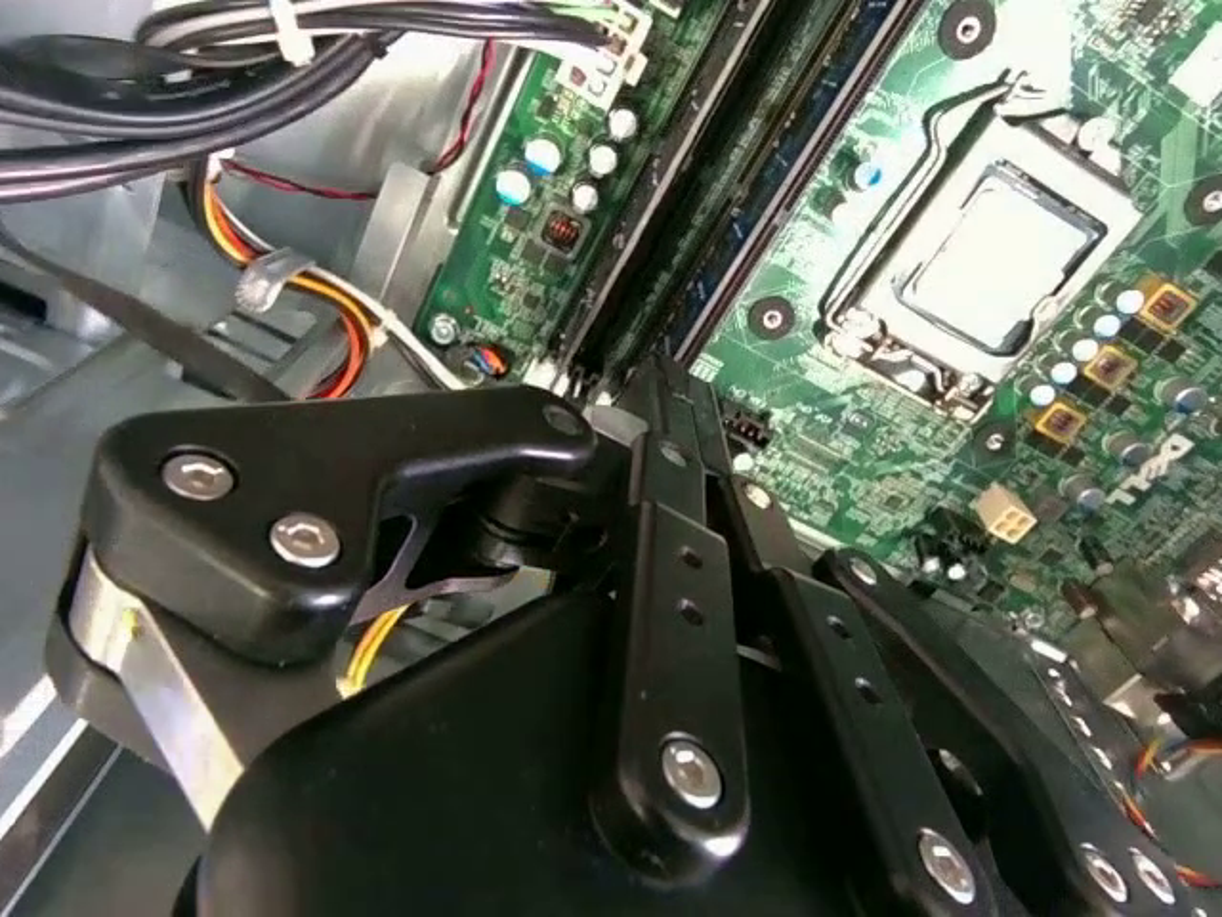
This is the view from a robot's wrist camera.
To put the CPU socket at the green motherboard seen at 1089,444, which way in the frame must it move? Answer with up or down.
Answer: Down.
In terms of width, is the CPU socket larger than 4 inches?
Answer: Nope.
